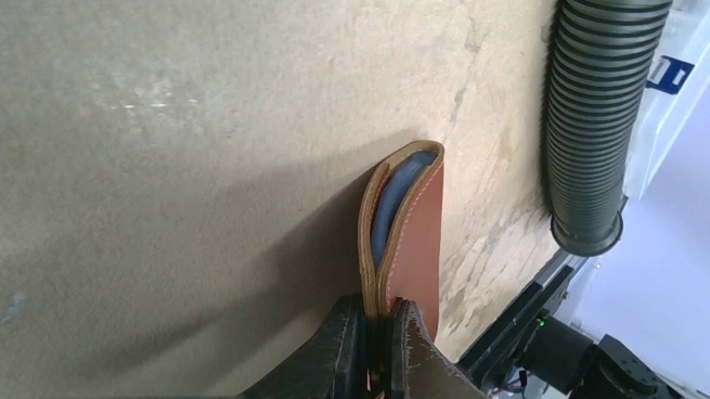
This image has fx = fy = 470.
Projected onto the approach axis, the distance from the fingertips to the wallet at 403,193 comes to 2.8 cm.
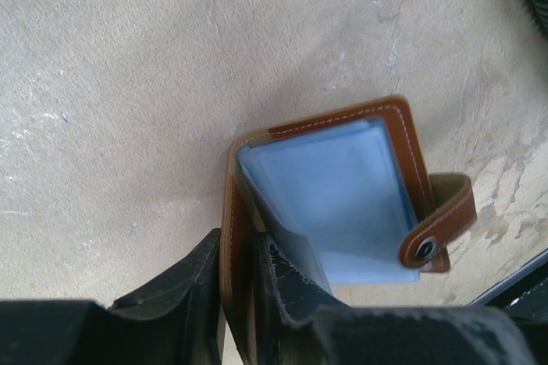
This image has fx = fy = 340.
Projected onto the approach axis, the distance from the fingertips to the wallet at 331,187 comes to 0.7 cm.
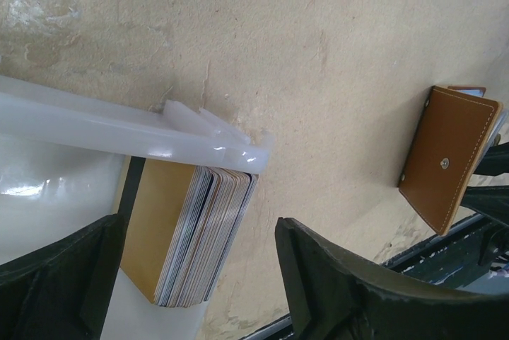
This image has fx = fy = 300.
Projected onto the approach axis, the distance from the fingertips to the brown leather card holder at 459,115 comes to 10.0 cm.
